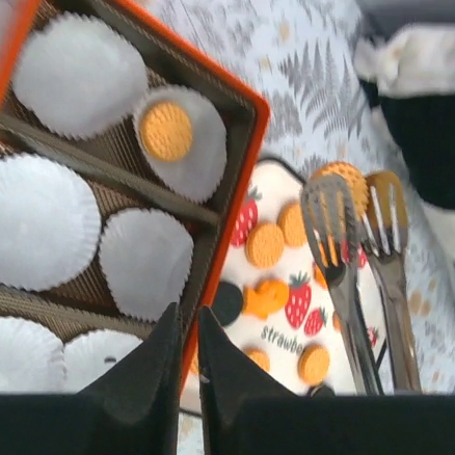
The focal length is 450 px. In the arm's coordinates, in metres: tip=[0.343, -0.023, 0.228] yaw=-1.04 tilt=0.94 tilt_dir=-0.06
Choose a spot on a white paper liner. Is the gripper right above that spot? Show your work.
White paper liner: at (27, 220)
Going straight down, the gripper lands at: (13, 248)
Gap right in the picture ≈ 0.011 m
Gap up in the picture ≈ 0.019 m
Picture right, in the arm's axes = (cos(yaw), sin(yaw)) = (cos(-1.04), sin(-1.04)) = (0.506, -0.862)
Picture up, in the arm's axes = (-sin(yaw), cos(yaw)) = (0.862, 0.506)
Move = gap right × picture right + gap up × picture up = 0.011 × (0.506, -0.862) + 0.019 × (0.862, 0.506) = (0.022, 0.000) m
Target = tip + move = (0.343, -0.023) + (0.022, 0.000) = (0.365, -0.023) m
Length of the move = √(0.022² + 0.000²) = 0.022 m
Lined up (within 0.02 m)? 0.022 ≥ 0.02, so no
